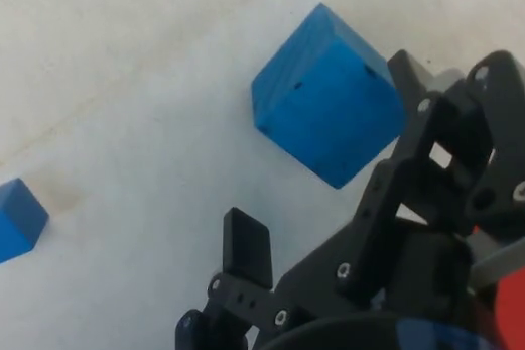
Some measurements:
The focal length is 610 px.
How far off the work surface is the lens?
28 cm

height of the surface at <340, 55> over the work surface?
5 cm

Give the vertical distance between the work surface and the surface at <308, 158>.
5 cm

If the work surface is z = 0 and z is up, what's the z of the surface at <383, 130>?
5 cm

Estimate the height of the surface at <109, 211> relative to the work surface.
0 cm

